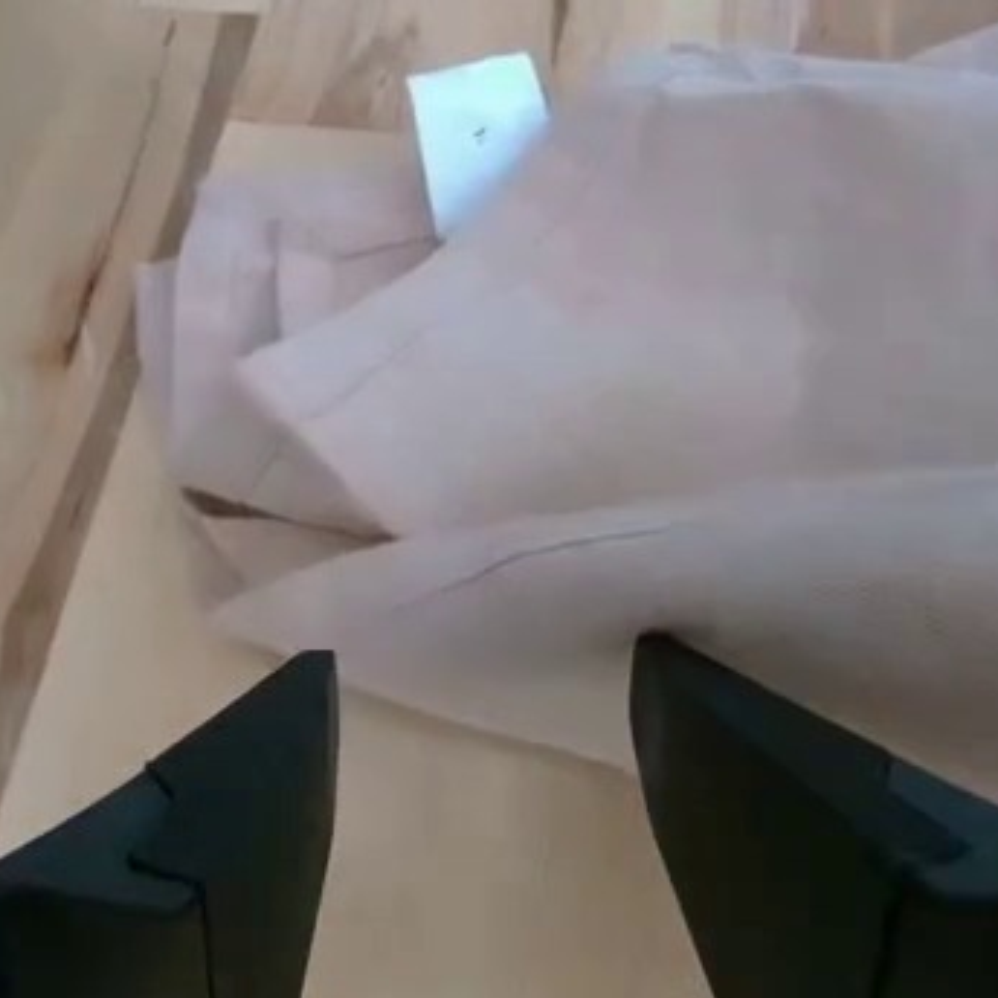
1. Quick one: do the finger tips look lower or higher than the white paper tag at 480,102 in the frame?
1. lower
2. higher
1
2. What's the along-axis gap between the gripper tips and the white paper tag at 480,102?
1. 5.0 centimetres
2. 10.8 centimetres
2
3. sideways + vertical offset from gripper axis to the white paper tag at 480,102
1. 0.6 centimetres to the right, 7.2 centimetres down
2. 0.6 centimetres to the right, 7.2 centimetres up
2
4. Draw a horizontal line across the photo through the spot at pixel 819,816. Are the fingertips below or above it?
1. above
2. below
1
